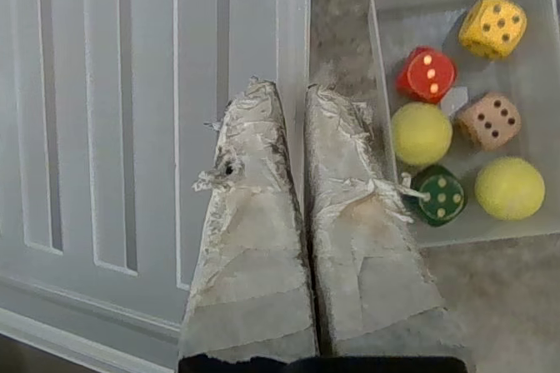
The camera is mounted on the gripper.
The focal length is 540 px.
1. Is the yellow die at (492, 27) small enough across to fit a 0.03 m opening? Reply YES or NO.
NO
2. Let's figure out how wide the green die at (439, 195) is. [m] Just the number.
0.058
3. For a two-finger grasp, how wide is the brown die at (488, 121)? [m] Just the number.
0.055
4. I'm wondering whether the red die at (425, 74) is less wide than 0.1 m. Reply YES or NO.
YES
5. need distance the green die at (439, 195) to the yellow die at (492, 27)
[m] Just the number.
0.181
